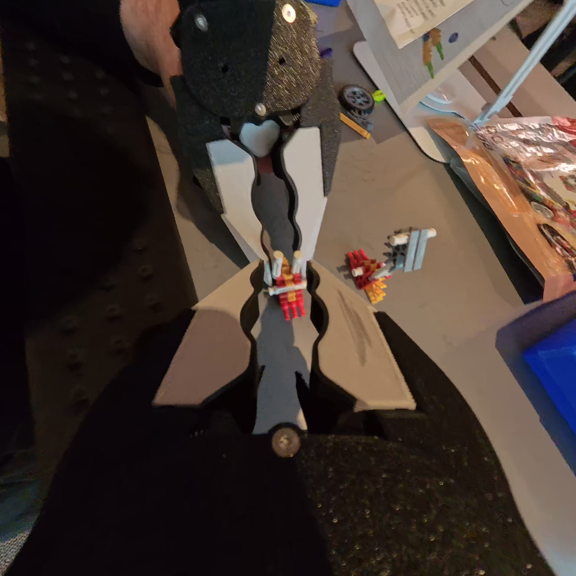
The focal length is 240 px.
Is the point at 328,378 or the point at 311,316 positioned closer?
the point at 328,378

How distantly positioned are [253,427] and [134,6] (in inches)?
11.61

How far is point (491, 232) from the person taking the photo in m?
0.273

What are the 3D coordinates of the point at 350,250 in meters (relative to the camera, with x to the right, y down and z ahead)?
(0.060, -0.035, 0.229)

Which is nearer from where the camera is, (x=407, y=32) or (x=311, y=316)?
(x=311, y=316)

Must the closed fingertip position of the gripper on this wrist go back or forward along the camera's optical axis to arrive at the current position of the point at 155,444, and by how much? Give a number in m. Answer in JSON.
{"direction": "back", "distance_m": 0.098}

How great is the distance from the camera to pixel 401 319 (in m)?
0.214

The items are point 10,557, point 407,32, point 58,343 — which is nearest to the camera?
point 58,343

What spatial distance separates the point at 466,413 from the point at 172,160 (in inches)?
10.58

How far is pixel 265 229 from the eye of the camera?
0.719ft

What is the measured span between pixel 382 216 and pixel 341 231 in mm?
52

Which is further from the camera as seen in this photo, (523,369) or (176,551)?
(523,369)

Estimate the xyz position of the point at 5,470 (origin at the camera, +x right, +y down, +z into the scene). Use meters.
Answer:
(-0.237, 0.153, 0.203)

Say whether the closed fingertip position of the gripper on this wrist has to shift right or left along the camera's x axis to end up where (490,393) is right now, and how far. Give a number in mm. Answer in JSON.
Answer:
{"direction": "right", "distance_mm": 173}

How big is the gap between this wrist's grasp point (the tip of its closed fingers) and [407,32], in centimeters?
19.1

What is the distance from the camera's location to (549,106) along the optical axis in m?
0.396

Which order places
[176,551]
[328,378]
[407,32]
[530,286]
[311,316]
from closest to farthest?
[176,551]
[328,378]
[311,316]
[407,32]
[530,286]

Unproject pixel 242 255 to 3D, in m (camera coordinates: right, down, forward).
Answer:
(-0.039, -0.028, 0.206)

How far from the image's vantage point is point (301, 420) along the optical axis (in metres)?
0.172

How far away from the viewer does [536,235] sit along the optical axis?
251mm

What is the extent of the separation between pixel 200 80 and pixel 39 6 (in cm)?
23.1

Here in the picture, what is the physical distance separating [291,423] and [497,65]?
638mm

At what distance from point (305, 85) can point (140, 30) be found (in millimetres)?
134

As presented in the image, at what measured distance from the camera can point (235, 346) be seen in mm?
79

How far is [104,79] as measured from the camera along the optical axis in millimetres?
214

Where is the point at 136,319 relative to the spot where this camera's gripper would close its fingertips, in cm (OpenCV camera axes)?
(-9.8, 3.5, 0.3)

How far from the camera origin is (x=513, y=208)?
257 millimetres
